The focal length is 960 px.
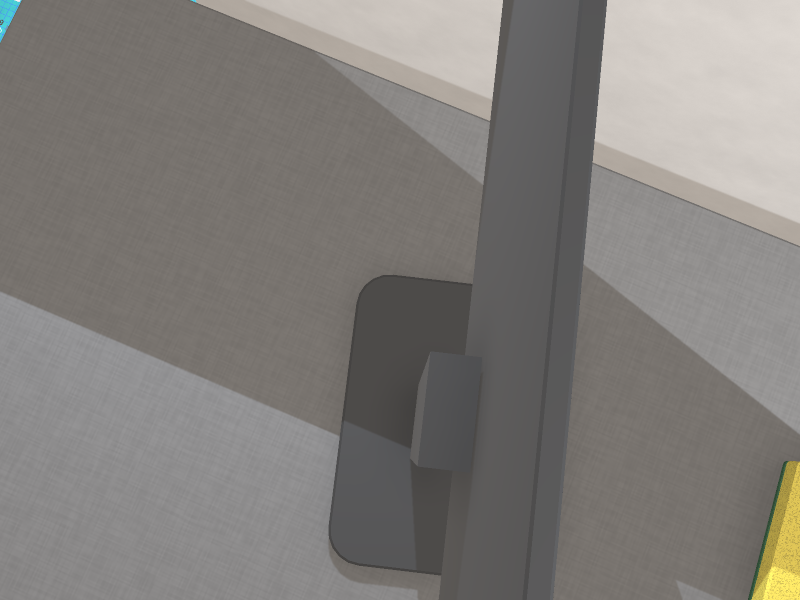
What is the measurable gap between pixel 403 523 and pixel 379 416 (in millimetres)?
81

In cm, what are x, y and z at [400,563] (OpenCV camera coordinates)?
(0.0, 19.5, 71.0)

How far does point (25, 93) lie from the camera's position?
30.45 inches

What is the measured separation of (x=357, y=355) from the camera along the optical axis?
2.404 ft

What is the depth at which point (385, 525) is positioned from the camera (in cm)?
71.4

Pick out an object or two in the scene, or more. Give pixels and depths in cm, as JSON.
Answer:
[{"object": "monitor", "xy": [509, 327], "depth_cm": 36.5}]

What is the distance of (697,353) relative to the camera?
2.440ft

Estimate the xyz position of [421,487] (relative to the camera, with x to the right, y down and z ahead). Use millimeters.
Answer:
(16, 140, 718)

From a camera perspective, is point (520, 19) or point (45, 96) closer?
point (520, 19)

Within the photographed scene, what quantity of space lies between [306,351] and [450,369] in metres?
0.298

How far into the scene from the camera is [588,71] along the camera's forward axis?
0.272 metres

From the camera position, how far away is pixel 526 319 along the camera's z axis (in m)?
0.314

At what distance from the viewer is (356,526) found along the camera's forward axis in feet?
2.343

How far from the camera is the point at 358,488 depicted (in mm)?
718

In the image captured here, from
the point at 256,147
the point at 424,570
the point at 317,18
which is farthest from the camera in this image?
the point at 317,18

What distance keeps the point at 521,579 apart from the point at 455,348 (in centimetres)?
47.8

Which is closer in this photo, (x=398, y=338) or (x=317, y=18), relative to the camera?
(x=398, y=338)

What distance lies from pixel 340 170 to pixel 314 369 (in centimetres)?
15.9
